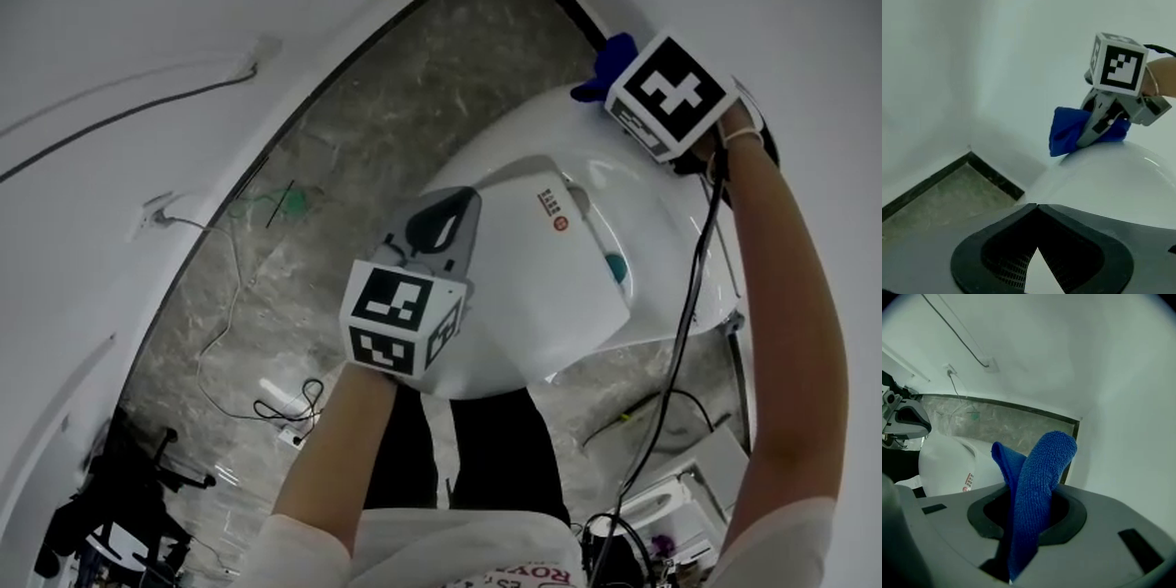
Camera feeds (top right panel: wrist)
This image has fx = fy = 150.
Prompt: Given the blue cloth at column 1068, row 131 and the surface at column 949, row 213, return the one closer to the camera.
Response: the blue cloth at column 1068, row 131

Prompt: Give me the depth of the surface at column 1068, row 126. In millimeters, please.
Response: 262 mm

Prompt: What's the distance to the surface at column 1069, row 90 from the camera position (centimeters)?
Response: 50.8 cm

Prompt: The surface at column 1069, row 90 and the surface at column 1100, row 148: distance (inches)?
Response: 13.0 in

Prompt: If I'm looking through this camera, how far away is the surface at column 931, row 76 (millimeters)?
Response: 341 mm

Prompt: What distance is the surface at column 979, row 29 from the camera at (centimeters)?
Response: 37.8 cm

